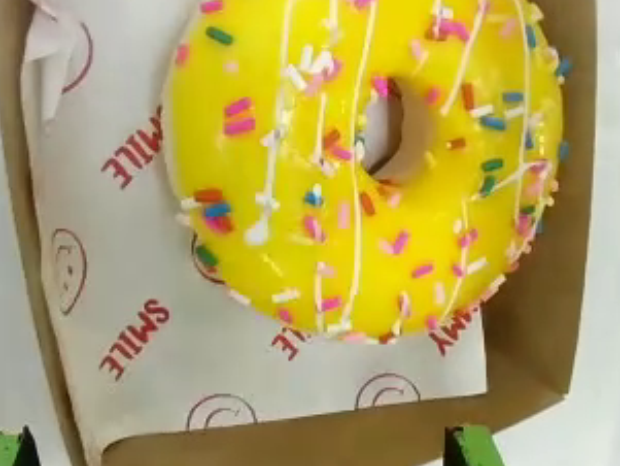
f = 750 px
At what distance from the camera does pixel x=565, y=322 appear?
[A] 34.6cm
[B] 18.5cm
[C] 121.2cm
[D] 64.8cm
B
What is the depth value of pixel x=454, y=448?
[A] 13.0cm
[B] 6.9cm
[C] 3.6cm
A
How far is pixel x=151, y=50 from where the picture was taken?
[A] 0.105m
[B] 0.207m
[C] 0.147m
C
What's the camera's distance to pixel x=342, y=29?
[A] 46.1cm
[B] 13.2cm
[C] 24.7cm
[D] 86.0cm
B
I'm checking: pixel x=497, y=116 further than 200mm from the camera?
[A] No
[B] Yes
A
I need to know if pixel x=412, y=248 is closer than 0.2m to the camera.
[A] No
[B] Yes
B
